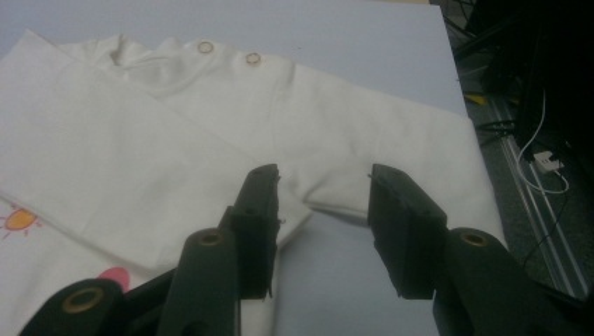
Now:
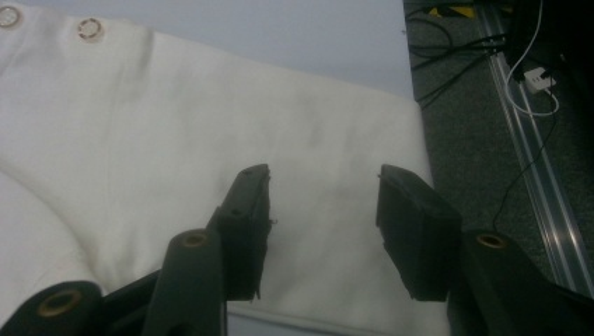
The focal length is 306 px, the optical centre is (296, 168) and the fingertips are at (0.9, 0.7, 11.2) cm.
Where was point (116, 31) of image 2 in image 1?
[271, 61]
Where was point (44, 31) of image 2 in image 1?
[225, 57]
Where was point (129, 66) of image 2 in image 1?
[281, 80]
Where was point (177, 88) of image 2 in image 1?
[313, 96]
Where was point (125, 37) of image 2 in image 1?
[276, 64]
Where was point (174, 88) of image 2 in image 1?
[311, 96]
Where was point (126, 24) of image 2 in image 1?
[278, 57]
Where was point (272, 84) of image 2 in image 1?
[374, 100]
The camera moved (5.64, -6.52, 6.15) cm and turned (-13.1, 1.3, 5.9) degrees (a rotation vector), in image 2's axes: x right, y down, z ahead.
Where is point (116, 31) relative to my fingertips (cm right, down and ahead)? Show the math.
In image 1: (271, 61)
Lens distortion: small
With the camera's turn undone = (271, 61) rotated by (13.1, -1.3, -5.9) degrees = (245, -22)
Disparity in x = 245 − 116 = 129 px
Pixels from centre = 245 − 296 = -51 px
Depth = (focal length × move right − pixels from centre × move ahead) ÷ disparity = (306 × 5.64 − (-51) × 6.15) ÷ 129 = (1725.84 − (-313.65)) ÷ 129 = 2039.49 ÷ 129 = 15.8 cm
Right of the camera ≈ -9.4 cm
Down from the camera ≈ -7.2 cm
From the fingertips = (right, down, depth) − fingertips = (-9.4, -7.2, 15.8) − (0.9, 0.7, 11.2) = (-10.3, -7.9, 4.6) cm
Is that point where the fingertips would close? no
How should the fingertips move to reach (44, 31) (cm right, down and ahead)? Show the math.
In image 1: (225, 57)
Lens distortion: small
With the camera's turn undone = (225, 57) rotated by (13.1, -1.3, -5.9) degrees = (192, -22)
Disparity in x = 192 − 44 = 148 px
Pixels from centre = 192 − 296 = -104 px
Depth = (focal length × move right − pixels from centre × move ahead) ÷ disparity = (306 × 5.64 − (-104) × 6.15) ÷ 148 = (1725.84 − (-639.6)) ÷ 148 = 2365.44 ÷ 148 = 16.0 cm
Right of the camera ≈ -13.4 cm
Down from the camera ≈ -7.3 cm
From the fingertips = (right, down, depth) − fingertips = (-13.4, -7.3, 16.0) − (0.9, 0.7, 11.2) = (-14.3, -8.0, 4.8) cm
Is that point where the fingertips would close? no
